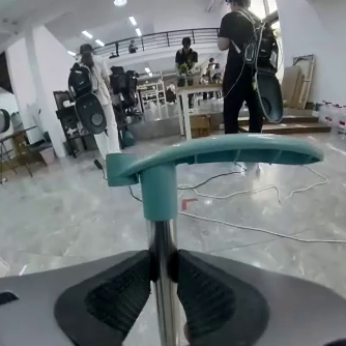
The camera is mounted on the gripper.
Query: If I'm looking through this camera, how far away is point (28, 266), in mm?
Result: Maybe 667 millimetres.
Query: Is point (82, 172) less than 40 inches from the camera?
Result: no
